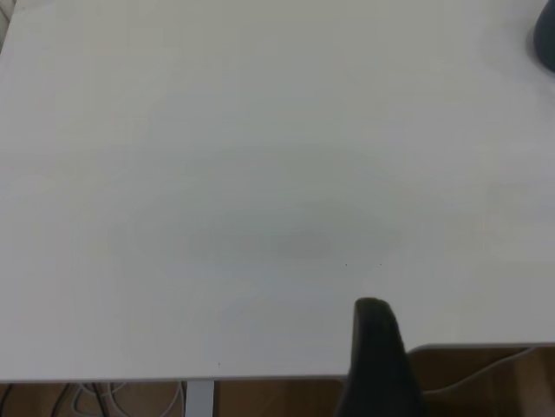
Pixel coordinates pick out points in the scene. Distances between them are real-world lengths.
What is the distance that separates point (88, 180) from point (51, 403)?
0.840m

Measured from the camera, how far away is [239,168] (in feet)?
1.774

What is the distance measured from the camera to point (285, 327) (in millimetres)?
470

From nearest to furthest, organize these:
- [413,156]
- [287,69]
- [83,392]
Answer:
[413,156]
[287,69]
[83,392]

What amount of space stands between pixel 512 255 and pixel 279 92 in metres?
0.288

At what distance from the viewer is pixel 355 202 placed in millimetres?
520

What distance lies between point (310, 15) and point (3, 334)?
1.527ft

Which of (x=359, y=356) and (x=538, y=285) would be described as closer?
(x=359, y=356)

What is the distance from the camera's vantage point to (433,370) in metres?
1.220

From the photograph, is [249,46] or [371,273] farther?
[249,46]

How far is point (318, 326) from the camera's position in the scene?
47.0 cm

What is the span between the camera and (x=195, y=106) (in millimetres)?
575

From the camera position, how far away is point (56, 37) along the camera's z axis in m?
0.622

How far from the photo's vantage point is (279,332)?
46.8cm

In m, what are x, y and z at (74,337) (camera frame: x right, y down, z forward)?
(-0.184, 0.108, 0.472)

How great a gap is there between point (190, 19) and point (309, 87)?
17.1 centimetres

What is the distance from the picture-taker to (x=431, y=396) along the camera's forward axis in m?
1.197

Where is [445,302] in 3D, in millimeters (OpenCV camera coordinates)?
(144, 78, 476)

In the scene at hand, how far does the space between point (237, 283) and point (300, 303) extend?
61 millimetres

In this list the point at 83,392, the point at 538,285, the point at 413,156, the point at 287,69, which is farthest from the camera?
the point at 83,392

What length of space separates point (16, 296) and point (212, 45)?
1.104 feet

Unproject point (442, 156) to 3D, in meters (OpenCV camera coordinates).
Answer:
(0.161, -0.059, 0.539)

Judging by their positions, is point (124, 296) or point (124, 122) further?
point (124, 122)
